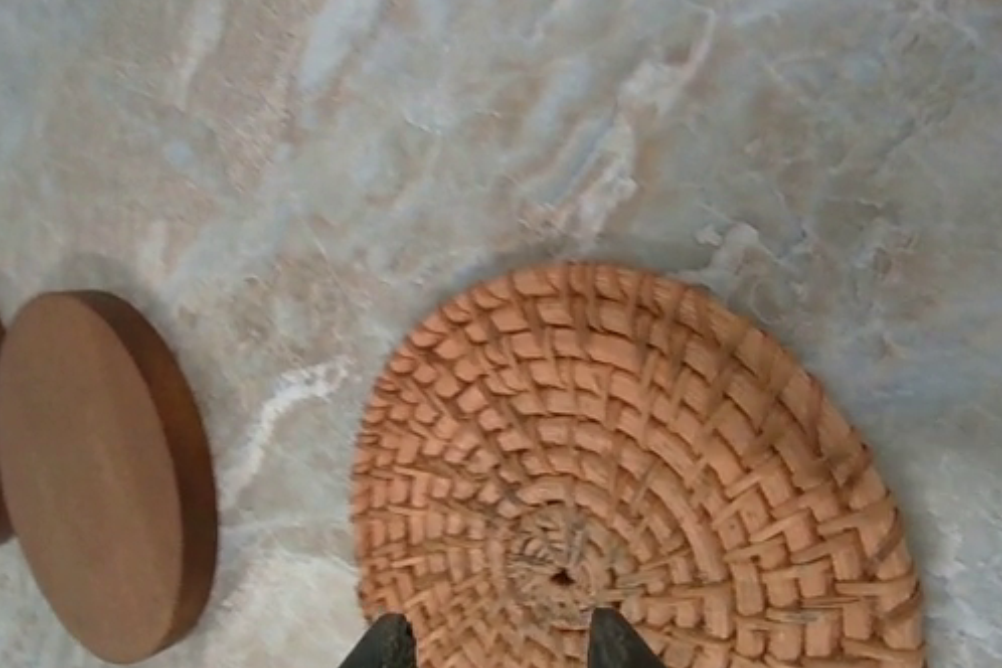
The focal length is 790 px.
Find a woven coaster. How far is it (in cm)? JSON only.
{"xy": [584, 439], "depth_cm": 12.9}
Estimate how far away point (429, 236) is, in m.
0.150
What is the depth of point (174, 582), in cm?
20.3
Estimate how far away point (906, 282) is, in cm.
10.2
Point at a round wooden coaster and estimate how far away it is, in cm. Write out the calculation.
Position in the image: (101, 439)
Endpoints: (77, 293), (138, 660)
Size in the image = sqrt((138 - 77)^2 + (660 - 293)^2) = 372 px
Actual size ≈ 10.4 cm
Distance = focal length * actual size / size in the image = 790 * 10.4 / 372 = 22.1 cm
